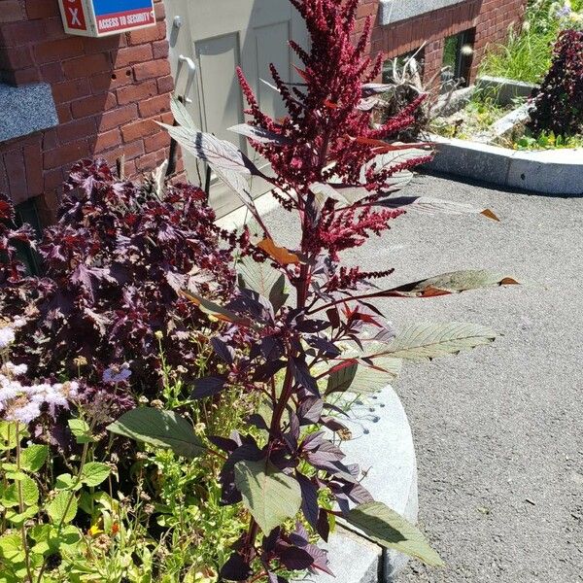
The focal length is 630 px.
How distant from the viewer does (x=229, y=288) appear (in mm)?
2615

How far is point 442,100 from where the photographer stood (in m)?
7.23

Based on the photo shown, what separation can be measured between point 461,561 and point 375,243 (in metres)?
3.06

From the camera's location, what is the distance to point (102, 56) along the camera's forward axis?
366cm

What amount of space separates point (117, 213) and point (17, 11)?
1444 mm

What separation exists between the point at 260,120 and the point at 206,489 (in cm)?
150

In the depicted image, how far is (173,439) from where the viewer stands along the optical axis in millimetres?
1798

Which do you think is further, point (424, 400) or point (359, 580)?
point (424, 400)

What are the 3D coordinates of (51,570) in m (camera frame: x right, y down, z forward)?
(-0.77, 0.90, 2.04)

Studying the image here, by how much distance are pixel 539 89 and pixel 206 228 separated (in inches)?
224

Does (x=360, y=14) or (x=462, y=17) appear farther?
(x=462, y=17)

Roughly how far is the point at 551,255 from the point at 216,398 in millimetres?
3483

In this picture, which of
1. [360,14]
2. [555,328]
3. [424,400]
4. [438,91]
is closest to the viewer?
[424,400]

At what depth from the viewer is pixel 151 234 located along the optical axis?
7.77ft

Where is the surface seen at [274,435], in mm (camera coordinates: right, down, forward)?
(-49, 420, 1839)

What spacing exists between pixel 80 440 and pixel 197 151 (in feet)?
2.74

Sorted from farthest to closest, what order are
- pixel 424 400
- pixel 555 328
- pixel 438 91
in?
pixel 438 91
pixel 555 328
pixel 424 400

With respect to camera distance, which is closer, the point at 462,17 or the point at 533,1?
the point at 462,17

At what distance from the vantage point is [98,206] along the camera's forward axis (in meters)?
2.42

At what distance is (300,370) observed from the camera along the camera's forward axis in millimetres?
1654

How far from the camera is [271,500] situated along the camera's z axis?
5.02 feet

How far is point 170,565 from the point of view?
204 cm

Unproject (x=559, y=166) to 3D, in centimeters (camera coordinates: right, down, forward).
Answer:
(257, -120, 606)
